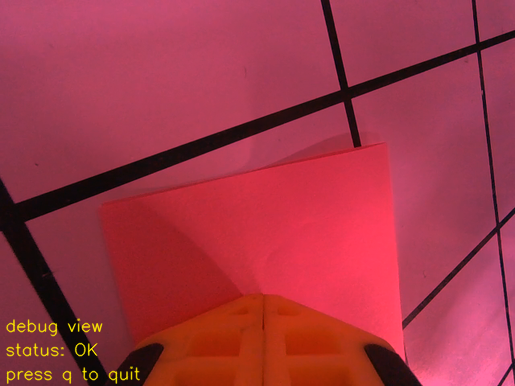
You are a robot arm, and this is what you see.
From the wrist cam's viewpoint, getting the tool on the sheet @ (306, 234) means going up.
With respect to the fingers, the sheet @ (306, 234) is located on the right.
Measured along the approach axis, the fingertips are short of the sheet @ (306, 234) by 1.5cm.
